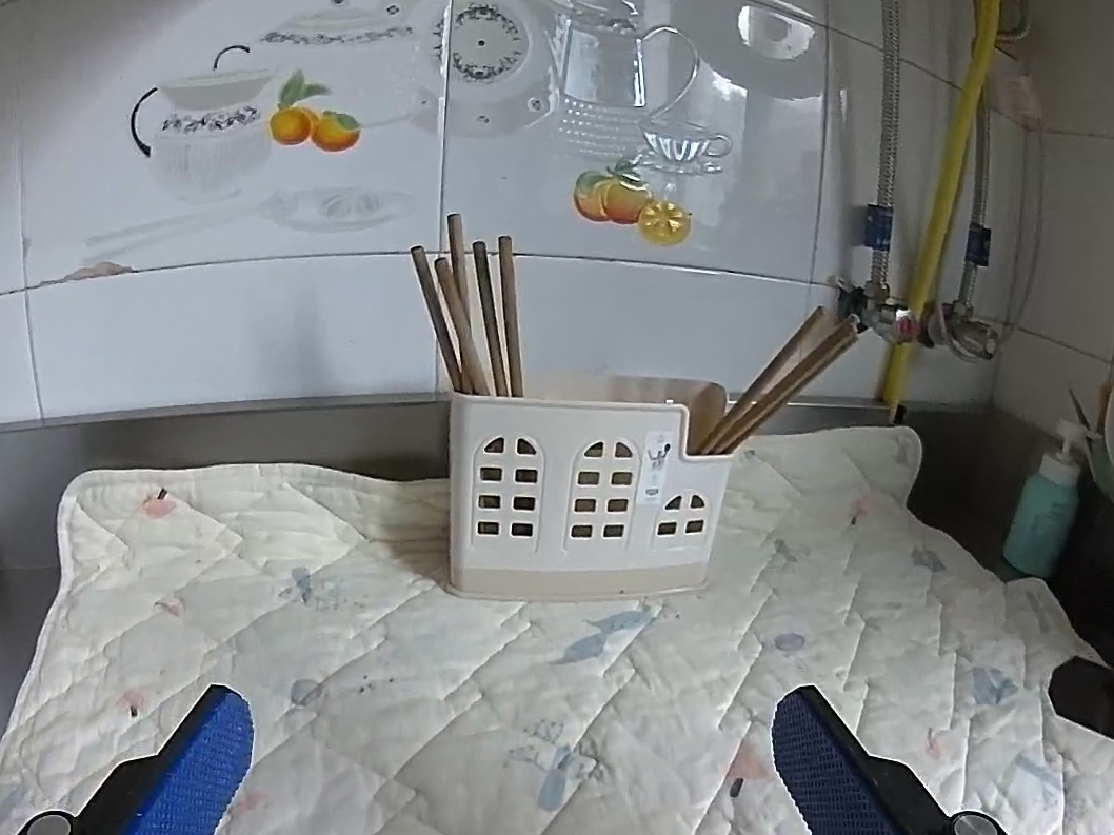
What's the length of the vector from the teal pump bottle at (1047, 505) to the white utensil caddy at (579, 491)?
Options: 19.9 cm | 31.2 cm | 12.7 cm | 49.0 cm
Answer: 49.0 cm
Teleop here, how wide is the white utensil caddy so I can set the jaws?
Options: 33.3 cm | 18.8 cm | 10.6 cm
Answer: 18.8 cm
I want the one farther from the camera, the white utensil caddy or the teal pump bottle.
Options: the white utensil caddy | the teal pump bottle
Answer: the teal pump bottle
